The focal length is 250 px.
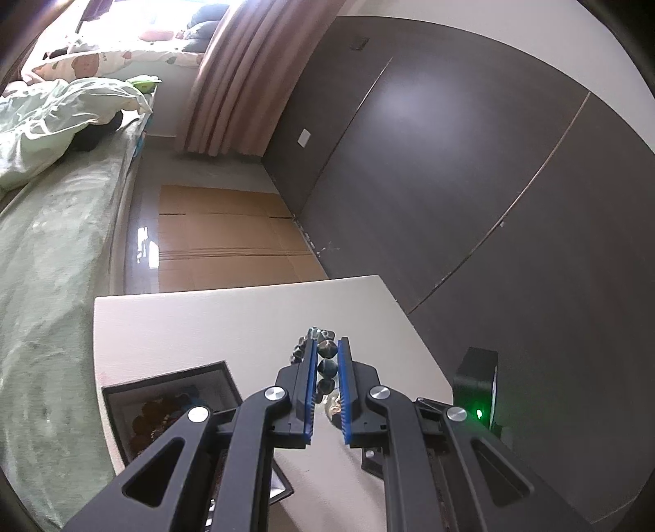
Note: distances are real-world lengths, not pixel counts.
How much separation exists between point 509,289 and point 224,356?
0.662 metres

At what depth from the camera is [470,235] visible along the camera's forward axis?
2.028 ft

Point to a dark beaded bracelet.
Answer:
[328, 363]

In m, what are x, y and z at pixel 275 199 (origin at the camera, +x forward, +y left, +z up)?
(1.345, 0.289, 0.458)

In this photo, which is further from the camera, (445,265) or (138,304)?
(445,265)

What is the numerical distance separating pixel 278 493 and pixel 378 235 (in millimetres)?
840

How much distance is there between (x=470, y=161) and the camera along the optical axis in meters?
0.580

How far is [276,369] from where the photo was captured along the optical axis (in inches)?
9.96

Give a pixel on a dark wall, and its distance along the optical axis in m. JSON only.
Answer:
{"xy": [450, 164], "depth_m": 0.630}

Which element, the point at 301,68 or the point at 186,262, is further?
the point at 301,68

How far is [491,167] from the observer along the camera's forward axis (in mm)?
536

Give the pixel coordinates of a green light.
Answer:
[479, 414]

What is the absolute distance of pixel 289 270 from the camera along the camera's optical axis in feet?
3.365

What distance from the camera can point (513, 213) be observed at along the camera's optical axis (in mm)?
506

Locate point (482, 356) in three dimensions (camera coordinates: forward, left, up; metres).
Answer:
(0.156, -0.115, -0.056)

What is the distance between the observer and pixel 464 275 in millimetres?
642

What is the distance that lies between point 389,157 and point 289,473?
913 mm

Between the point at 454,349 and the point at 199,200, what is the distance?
121.3 cm

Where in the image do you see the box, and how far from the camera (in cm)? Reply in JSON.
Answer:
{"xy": [172, 404], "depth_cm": 15.4}

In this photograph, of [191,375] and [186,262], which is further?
[186,262]

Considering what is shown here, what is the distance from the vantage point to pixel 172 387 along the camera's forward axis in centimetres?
15.2
